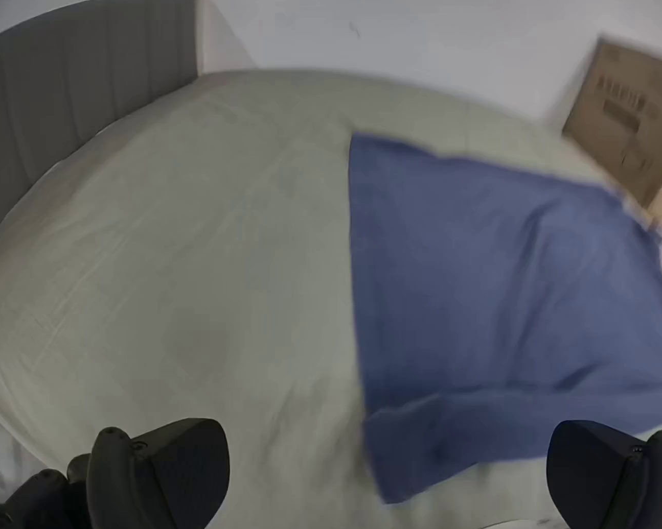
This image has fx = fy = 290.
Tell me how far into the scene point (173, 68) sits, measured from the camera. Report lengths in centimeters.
73.1 cm.
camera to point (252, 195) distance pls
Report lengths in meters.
0.340 m.
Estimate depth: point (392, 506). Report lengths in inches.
5.3 in.
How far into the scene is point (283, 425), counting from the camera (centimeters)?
16.9 cm.
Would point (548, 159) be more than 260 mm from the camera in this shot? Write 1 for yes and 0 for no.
1
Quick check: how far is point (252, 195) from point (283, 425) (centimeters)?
26.0 cm.
